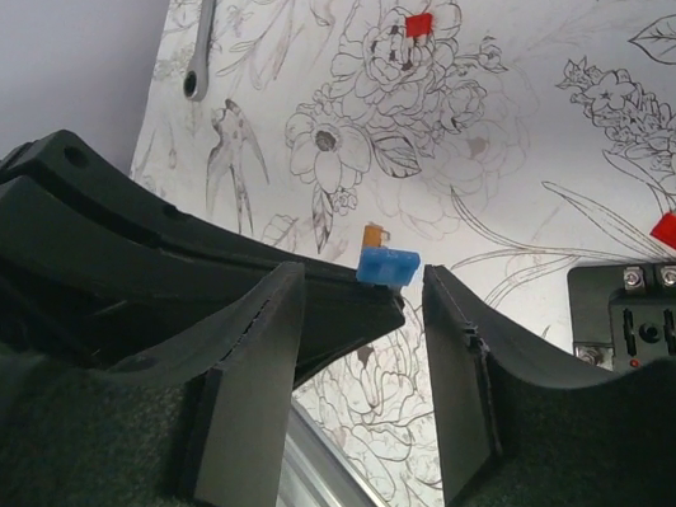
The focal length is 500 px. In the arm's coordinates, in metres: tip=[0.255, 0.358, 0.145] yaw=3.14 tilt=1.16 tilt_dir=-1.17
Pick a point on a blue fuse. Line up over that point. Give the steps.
Blue fuse: pixel (381, 267)
Where the gripper would land: (546, 276)
Error right in the image: about -0.002 m
Error up in the image: about 0.003 m
Image right, in the arm's axes = (cos(yaw), sin(yaw)) = (cos(3.14), sin(3.14)) = (-1.000, 0.002)
Image up, in the arm's axes = (-sin(yaw), cos(yaw)) = (-0.002, -1.000)
Move = error right * image right + error up * image up = -0.002 * (-1.000, 0.002) + 0.003 * (-0.002, -1.000) = (0.002, -0.003) m
Goal = tip + move = (0.255, 0.358) + (0.002, -0.003) = (0.257, 0.355) m
Length of the move = sqrt(0.002^2 + (-0.003)^2) = 0.004 m
Lined up before the move (within 0.02 m)? 0.004 < 0.02, so yes
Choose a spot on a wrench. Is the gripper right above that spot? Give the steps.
Wrench: pixel (195, 87)
Where the gripper would land: (546, 276)
Error right in the image: about -0.347 m
Error up in the image: about 0.192 m
Image right, in the arm's axes = (cos(yaw), sin(yaw)) = (cos(3.14), sin(3.14)) = (-1.000, 0.002)
Image up, in the arm's axes = (-sin(yaw), cos(yaw)) = (-0.002, -1.000)
Move = error right * image right + error up * image up = -0.347 * (-1.000, 0.002) + 0.192 * (-0.002, -1.000) = (0.347, -0.193) m
Goal = tip + move = (0.255, 0.358) + (0.347, -0.193) = (0.602, 0.165) m
Length of the move = sqrt(0.347^2 + (-0.193)^2) = 0.397 m
Lined up (within 0.02 m)? 0.397 >= 0.02, so no
